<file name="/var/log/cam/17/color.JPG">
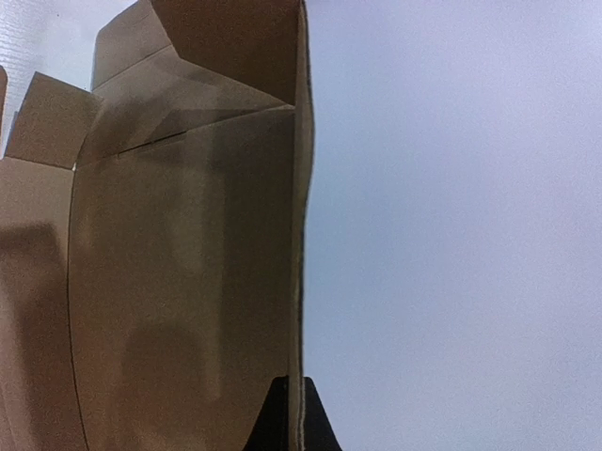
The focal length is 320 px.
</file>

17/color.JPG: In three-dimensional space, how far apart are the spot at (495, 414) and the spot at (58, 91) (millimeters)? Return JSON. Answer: {"answer_mm": 567}
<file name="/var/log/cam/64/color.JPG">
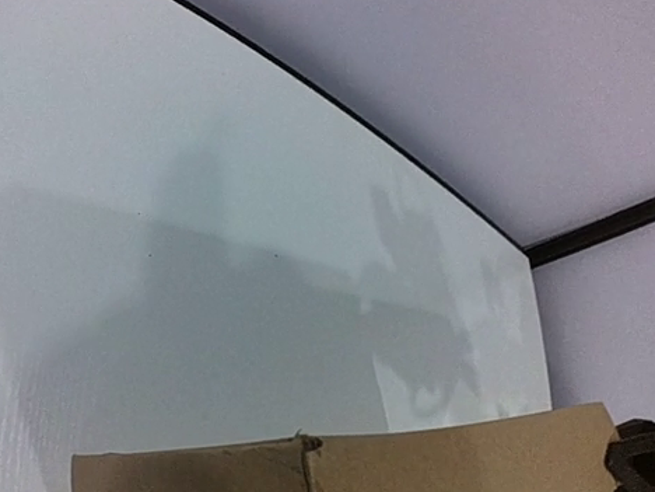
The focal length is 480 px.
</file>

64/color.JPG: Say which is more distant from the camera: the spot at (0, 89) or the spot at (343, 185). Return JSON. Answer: {"answer": "spot at (343, 185)"}
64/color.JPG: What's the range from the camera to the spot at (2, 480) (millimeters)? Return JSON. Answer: {"answer_mm": 173}
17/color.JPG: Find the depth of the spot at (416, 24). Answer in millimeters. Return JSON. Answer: {"answer_mm": 358}
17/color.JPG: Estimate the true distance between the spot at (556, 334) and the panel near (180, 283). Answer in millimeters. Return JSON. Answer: {"answer_mm": 421}
